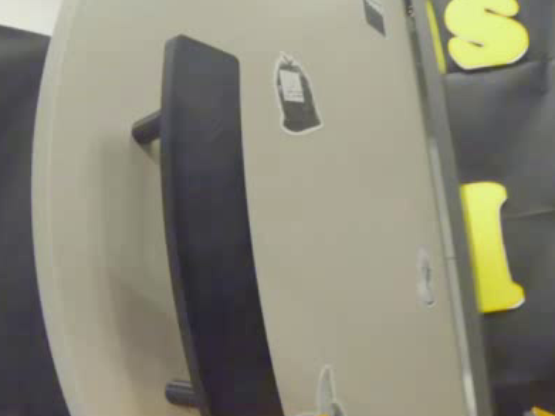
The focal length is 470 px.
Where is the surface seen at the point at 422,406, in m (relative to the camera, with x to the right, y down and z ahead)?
(0.102, 0.173, 0.303)

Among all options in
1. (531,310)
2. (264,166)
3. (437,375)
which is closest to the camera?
(264,166)

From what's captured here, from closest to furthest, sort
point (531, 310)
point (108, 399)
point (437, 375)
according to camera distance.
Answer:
point (108, 399)
point (437, 375)
point (531, 310)

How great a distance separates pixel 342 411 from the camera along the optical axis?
0.228 meters

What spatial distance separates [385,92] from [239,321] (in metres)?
0.276

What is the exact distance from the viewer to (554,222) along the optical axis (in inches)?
30.53

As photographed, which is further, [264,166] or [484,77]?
[484,77]

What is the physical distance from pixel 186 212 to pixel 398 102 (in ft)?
0.938

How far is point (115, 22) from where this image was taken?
0.166 metres

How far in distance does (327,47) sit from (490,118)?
0.726 meters

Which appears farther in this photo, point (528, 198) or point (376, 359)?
point (528, 198)

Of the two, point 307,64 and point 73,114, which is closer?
point 73,114

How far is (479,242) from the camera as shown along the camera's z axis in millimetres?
845

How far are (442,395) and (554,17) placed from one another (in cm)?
99.4

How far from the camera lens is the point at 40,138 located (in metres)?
0.143

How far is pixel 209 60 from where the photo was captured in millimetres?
168

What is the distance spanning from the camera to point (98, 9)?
0.160 m

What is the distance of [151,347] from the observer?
15.4cm

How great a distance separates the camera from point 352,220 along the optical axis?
28.1 cm

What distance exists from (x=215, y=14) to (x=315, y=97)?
90 mm

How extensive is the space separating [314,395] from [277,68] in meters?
0.198

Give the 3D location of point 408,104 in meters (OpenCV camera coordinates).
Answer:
(0.115, -0.110, 0.395)

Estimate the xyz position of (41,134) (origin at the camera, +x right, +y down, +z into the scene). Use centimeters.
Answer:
(-8.5, -3.0, 14.3)
